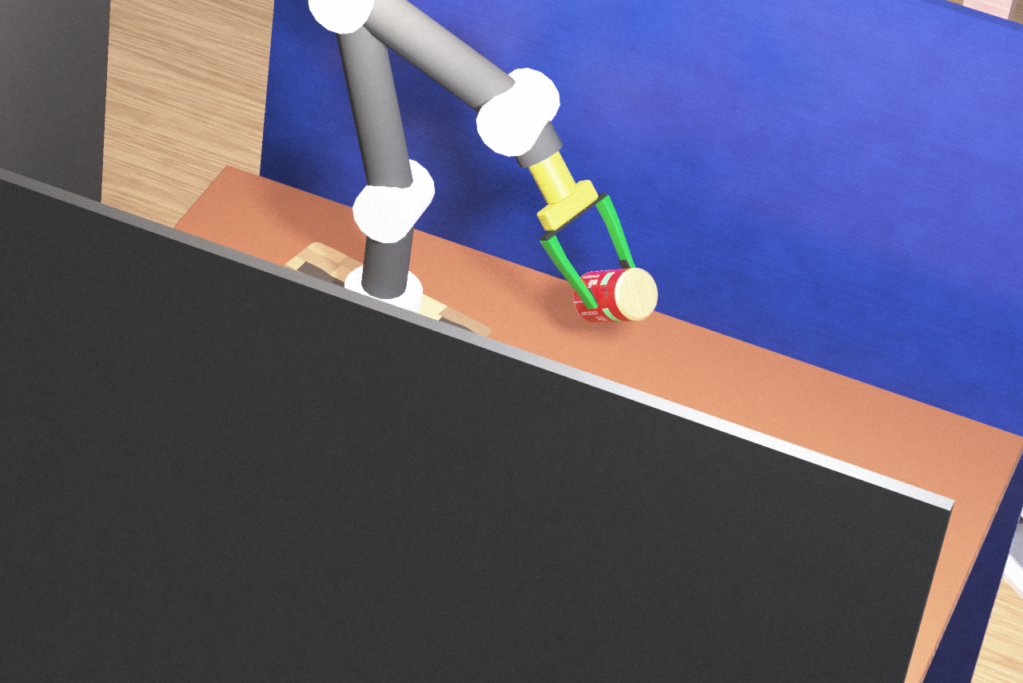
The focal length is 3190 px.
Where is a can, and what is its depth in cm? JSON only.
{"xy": [618, 295], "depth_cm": 444.3}
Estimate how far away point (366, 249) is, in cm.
461.1
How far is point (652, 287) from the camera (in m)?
4.47
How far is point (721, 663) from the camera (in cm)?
387.2
